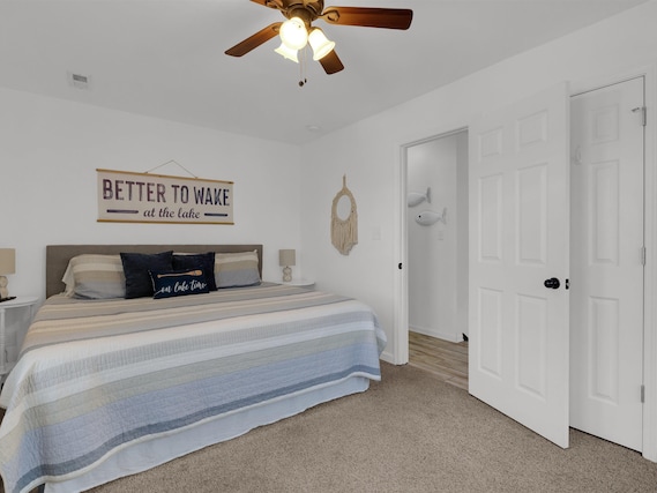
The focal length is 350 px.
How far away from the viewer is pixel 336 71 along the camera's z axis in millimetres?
2082

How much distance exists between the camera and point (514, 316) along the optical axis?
2.21m

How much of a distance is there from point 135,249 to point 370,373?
2532mm

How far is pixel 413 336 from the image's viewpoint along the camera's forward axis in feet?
14.2

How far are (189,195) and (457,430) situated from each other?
330cm

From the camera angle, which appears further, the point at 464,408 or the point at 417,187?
the point at 417,187

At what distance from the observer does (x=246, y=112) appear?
3.47 m

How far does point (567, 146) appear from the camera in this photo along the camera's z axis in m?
1.89

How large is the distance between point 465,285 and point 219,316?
9.62ft

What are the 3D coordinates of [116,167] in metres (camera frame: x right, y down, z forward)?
(-2.02, -0.75, 3.45)

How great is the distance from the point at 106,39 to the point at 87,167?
148cm

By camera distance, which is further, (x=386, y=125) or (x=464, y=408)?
(x=386, y=125)

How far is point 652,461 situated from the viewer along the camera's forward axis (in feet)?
5.74

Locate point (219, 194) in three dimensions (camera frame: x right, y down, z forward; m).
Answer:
(-1.22, -0.59, 4.04)

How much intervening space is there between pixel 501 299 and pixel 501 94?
4.68 ft

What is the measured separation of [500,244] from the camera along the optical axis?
2.31 metres

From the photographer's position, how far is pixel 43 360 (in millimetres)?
1598

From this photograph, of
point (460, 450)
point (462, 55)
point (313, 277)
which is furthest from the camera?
point (313, 277)

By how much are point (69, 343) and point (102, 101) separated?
241 cm

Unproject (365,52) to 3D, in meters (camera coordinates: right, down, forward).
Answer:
(0.25, -1.29, 2.34)

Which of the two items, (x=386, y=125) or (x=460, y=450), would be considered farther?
(x=386, y=125)

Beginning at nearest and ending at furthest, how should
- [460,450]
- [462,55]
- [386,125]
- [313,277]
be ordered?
1. [460,450]
2. [462,55]
3. [386,125]
4. [313,277]

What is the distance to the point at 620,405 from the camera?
190cm
